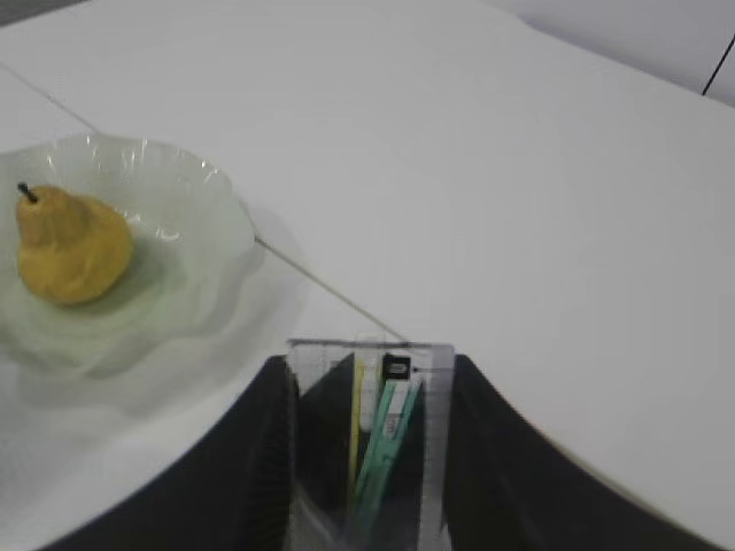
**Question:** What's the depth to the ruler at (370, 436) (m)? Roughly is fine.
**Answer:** The distance between the lens and the ruler at (370, 436) is 0.11 m.

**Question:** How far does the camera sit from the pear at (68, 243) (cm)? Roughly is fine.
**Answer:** The pear at (68, 243) appears at a camera distance of 36 cm.

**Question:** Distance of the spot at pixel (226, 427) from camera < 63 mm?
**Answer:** No.

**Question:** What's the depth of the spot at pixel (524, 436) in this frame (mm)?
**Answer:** In this image, the depth of the spot at pixel (524, 436) is roughly 85 mm.

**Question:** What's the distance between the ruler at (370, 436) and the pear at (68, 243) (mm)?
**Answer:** The ruler at (370, 436) and the pear at (68, 243) are 323 mm apart.

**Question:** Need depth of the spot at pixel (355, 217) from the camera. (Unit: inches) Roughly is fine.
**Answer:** The depth of the spot at pixel (355, 217) is 20 in.

